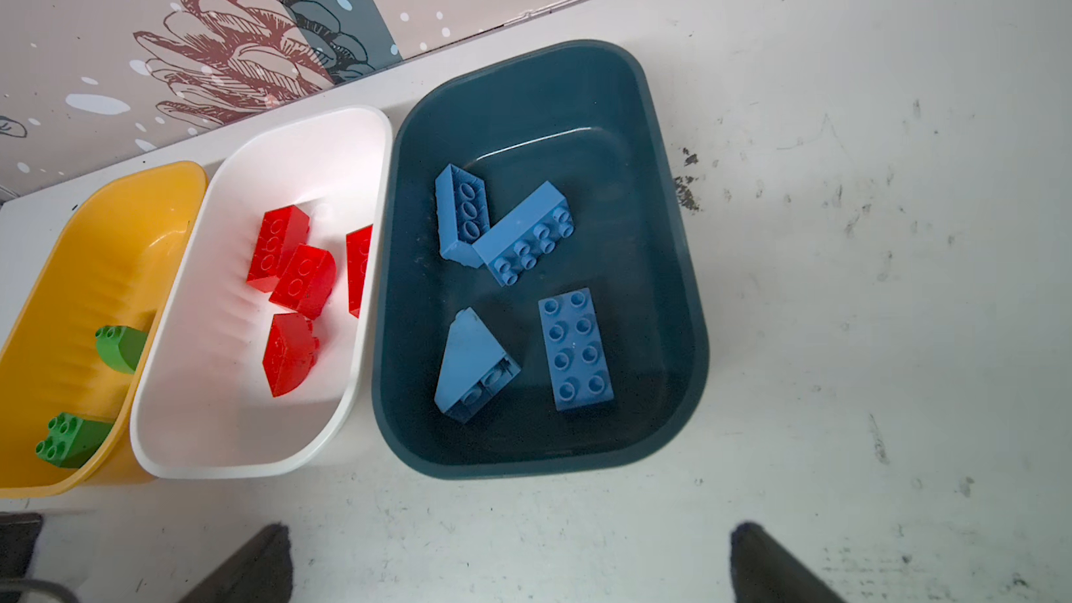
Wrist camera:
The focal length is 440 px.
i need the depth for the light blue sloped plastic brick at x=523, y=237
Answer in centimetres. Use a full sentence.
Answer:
From the viewpoint of this photo, the light blue sloped plastic brick at x=523, y=237 is 27.9 centimetres away.
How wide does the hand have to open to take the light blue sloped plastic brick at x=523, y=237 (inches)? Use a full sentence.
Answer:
Width-wise, the light blue sloped plastic brick at x=523, y=237 comes in at 1.4 inches.
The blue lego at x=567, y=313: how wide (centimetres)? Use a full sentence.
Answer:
A grasp on the blue lego at x=567, y=313 requires a jaw opening of about 3.1 centimetres.
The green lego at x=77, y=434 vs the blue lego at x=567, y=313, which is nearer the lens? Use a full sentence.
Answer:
From the camera's viewpoint, the closer of the green lego at x=77, y=434 and the blue lego at x=567, y=313 is the blue lego.
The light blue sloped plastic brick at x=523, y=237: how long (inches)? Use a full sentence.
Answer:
The maximum extent of the light blue sloped plastic brick at x=523, y=237 is roughly 2.5 inches.
